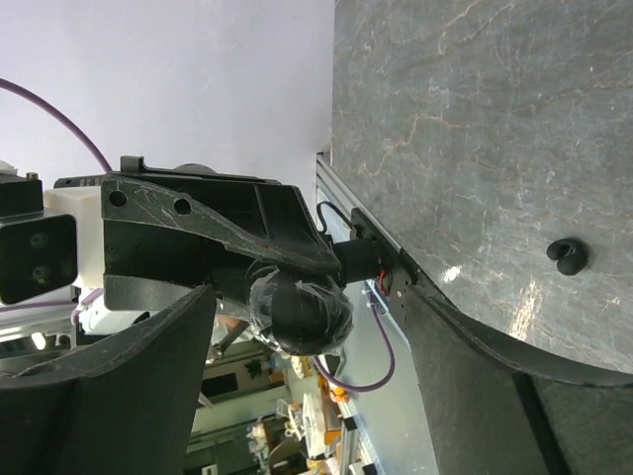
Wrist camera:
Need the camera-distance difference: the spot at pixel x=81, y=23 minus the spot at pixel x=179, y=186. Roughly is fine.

37 cm

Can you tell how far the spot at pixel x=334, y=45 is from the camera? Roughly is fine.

63 cm

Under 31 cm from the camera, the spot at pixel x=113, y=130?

no

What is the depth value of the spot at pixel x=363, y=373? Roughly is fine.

75 cm

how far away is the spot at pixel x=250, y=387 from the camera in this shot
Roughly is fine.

519 cm

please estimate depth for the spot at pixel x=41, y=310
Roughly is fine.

79 cm

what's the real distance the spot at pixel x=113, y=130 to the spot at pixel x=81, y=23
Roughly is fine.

16 cm

